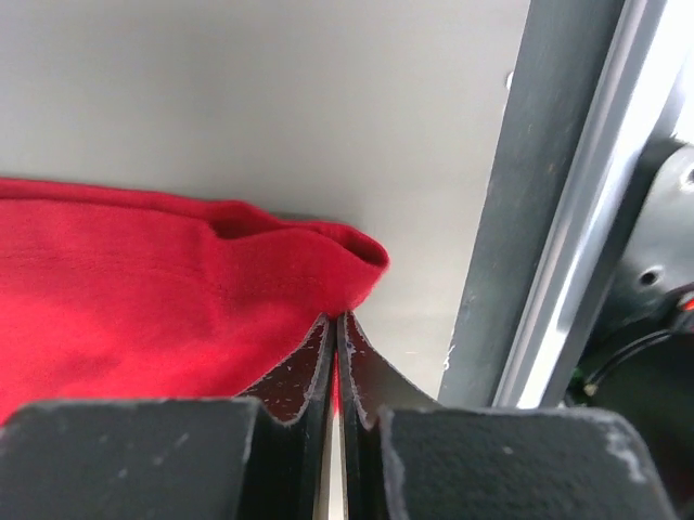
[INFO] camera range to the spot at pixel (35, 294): 145 mm.
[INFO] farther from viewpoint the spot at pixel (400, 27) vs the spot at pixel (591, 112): The spot at pixel (591, 112).
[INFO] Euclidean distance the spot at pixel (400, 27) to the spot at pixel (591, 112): 79 mm.
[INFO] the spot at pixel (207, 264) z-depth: 144 mm.
